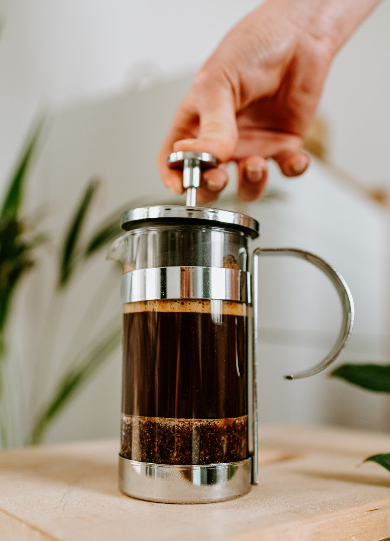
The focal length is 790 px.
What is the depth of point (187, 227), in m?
0.443
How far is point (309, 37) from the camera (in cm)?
60.6
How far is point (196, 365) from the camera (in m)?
0.438
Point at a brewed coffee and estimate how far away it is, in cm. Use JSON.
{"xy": [184, 382], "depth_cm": 43.6}
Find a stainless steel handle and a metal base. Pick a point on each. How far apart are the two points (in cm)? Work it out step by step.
Stainless steel handle: pixel (332, 353), depth ≈ 45.0 cm
Metal base: pixel (184, 481), depth ≈ 43.1 cm
Difference across the image ≈ 10.7 cm
Depth difference = 45.0 - 43.1 = 1.9 cm
Distance = sqrt(difference across the image^2 + depth difference^2) = sqrt(10.7^2 + 1.9^2) = 10.9 cm
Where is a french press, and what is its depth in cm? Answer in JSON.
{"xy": [194, 346], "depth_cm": 43.7}
